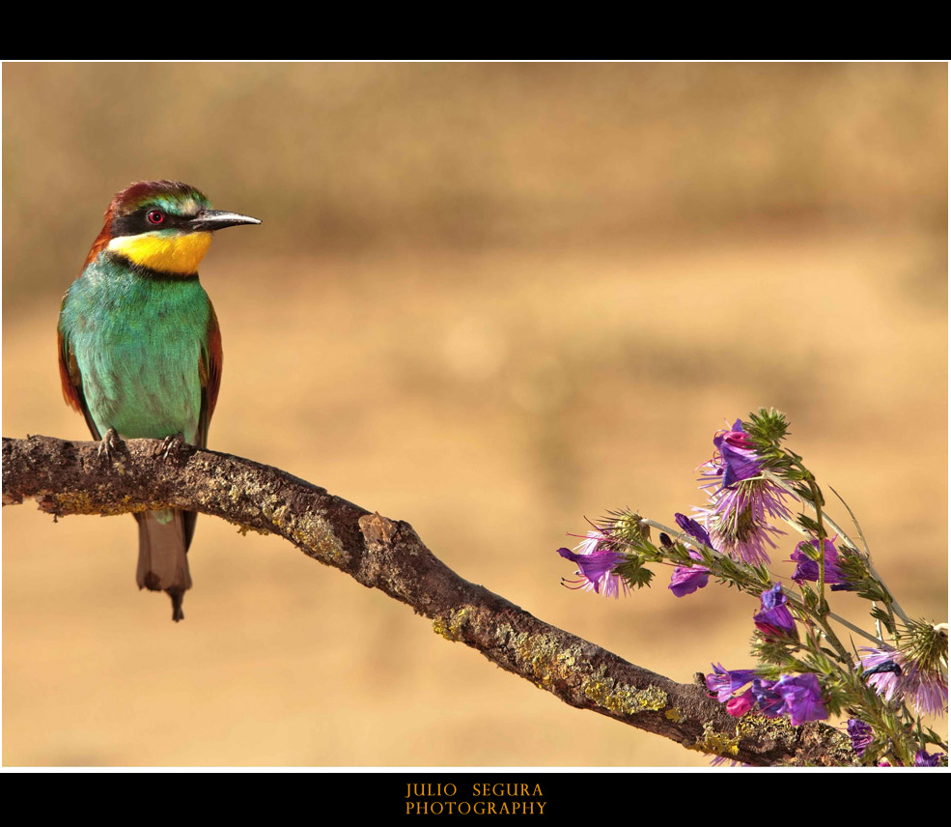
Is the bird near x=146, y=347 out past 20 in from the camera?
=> yes
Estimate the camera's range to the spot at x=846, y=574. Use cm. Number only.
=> 55.2
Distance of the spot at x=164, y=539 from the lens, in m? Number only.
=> 0.823
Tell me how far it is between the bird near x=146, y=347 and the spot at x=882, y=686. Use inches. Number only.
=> 17.9
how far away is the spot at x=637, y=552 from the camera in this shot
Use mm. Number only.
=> 557
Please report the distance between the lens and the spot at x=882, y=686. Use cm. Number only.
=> 54.3
